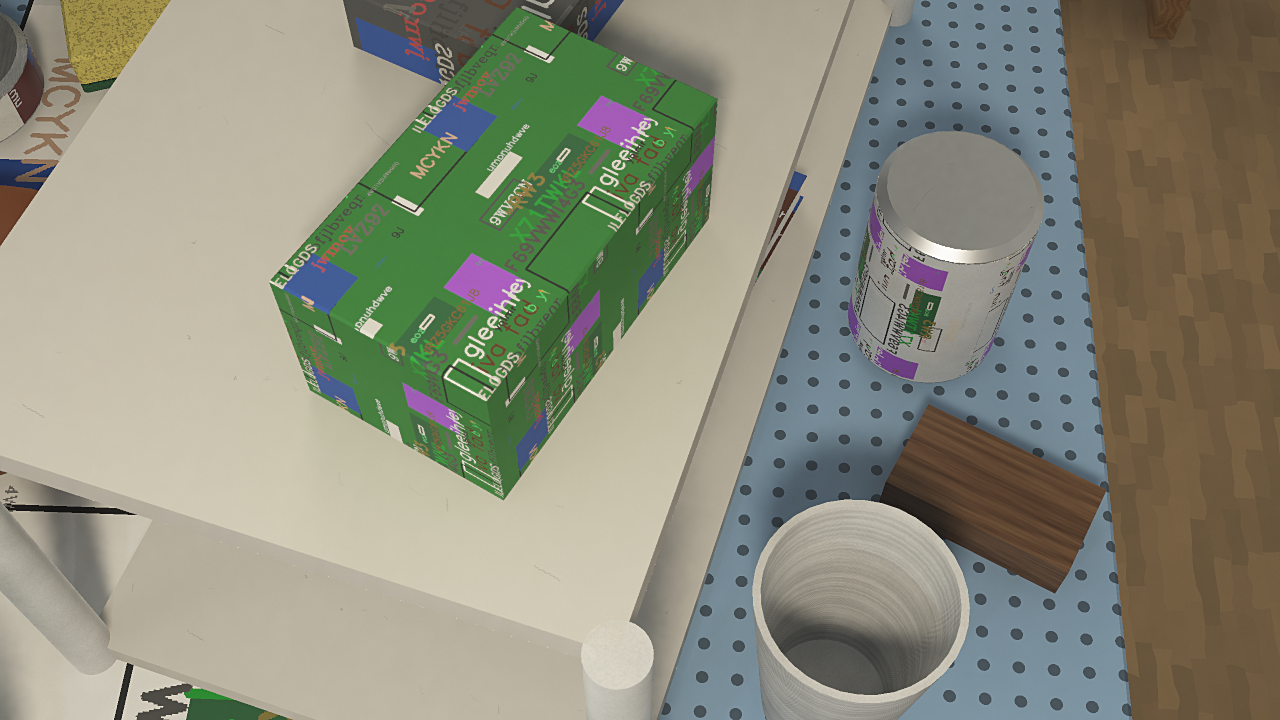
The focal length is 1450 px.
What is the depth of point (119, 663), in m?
0.637
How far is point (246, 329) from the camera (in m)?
0.475
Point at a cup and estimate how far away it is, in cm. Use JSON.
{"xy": [855, 613], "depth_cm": 61.7}
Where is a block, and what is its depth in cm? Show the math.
Position in the image: (993, 498)
Endpoints: (902, 452), (1082, 542)
Size in pixels = √((1082 − 902)² + (542 − 452)²) = 201 px
True size ≈ 8.8 cm
Distance = focal length × true size ÷ size in pixels = 1450 × 8.8 ÷ 201 = 63.5 cm
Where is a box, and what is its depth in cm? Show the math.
Position in the image: (501, 248)
Endpoints: (365, 420), (628, 58)
Size in pixels = √((628 − 365)² + (420 − 58)²) = 447 px
True size ≈ 13.9 cm
Distance = focal length × true size ÷ size in pixels = 1450 × 13.9 ÷ 447 = 45.1 cm
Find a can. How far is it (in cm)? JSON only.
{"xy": [942, 254], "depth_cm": 62.3}
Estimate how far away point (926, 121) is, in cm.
80.2
